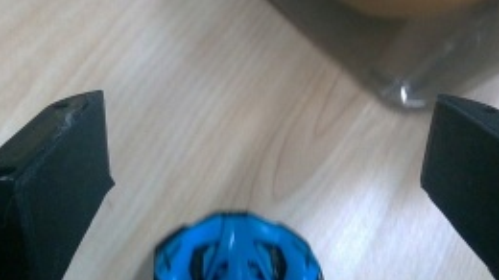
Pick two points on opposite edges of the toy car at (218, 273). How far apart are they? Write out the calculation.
Real size ≈ 6.5 cm
Edges: (154, 273), (321, 273)
Size in pixels = 321 − 154 = 167 px
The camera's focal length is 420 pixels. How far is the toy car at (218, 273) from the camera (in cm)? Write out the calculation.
Distance from the camera = focal length × real size ÷ size in pixels = 420 × 6.5 ÷ 167 = 16.3 cm
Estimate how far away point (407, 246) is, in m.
0.192
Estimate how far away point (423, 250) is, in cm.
19.2
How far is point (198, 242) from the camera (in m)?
0.168
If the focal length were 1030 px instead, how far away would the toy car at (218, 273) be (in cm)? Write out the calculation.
Distance from the camera = focal length × real size ÷ size in pixels = 1030 × 6.5 ÷ 167 = 40.1 cm
